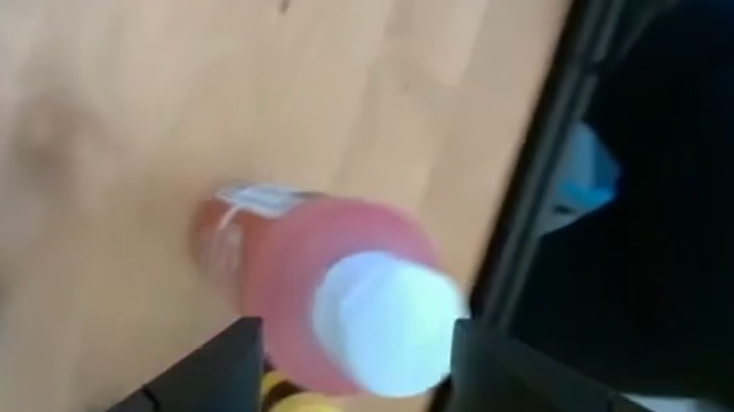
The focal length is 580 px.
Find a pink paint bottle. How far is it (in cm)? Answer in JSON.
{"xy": [319, 257], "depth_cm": 13.6}
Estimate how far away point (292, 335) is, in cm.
13.4
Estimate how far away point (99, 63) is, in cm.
24.2
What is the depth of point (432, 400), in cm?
31.9
